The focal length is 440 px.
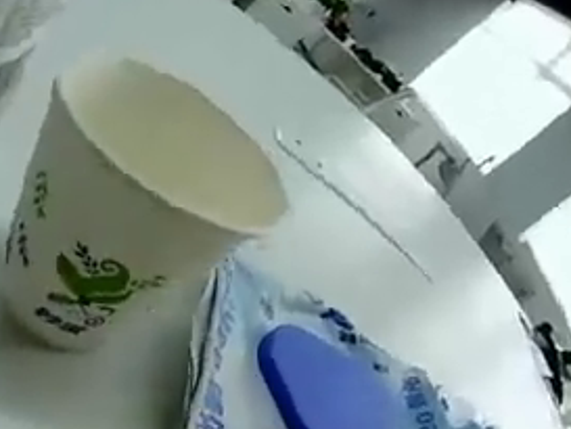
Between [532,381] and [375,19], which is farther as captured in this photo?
[375,19]

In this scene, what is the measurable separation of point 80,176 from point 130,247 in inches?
0.81

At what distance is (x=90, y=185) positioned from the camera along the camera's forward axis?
8.7 centimetres

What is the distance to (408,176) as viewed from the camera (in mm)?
954

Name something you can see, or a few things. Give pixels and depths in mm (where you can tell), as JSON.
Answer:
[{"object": "white paper cup", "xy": [126, 204], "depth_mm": 88}, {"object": "flat clear packet", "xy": [337, 402]}]

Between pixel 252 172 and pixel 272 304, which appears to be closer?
pixel 252 172

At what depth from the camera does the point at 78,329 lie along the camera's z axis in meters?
0.120

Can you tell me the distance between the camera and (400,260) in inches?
19.43

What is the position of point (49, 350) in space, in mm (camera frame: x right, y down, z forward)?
(-78, 44, 126)

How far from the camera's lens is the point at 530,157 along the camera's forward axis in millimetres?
2981

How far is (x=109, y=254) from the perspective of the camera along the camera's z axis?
98mm

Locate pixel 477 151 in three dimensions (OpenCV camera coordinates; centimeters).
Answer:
(165.7, -58.7, 350.2)

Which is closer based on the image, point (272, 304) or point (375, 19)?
point (272, 304)

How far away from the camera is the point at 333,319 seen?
0.273m

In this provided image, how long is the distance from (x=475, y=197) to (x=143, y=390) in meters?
1.681

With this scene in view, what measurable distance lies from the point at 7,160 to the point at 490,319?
0.841 meters

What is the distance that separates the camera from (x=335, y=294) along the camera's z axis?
31.1cm

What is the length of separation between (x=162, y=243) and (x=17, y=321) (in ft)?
0.234
